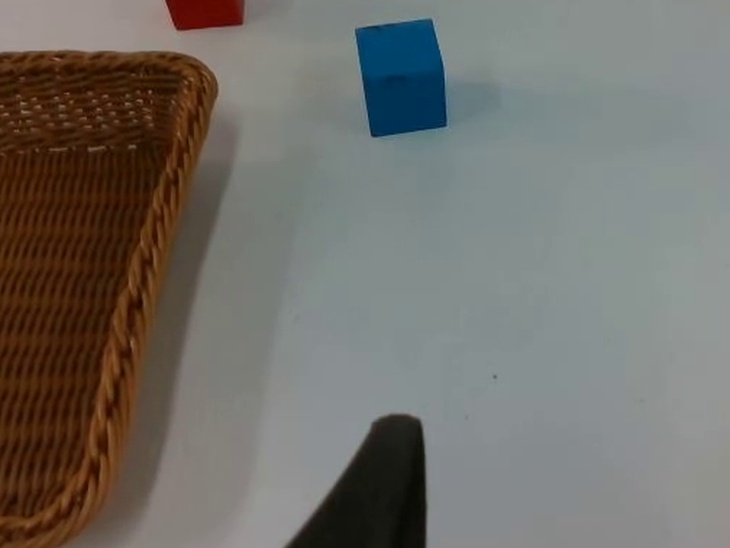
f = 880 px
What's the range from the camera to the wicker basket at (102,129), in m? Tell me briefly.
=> The wicker basket at (102,129) appears at a camera distance of 0.539 metres.
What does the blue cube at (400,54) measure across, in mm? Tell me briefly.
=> The blue cube at (400,54) is approximately 48 millimetres in width.
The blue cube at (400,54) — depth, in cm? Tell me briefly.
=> The camera sees the blue cube at (400,54) at a depth of 53.2 centimetres.
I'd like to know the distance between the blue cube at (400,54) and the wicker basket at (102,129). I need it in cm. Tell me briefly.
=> Between the blue cube at (400,54) and the wicker basket at (102,129), the distance is 18.6 centimetres.
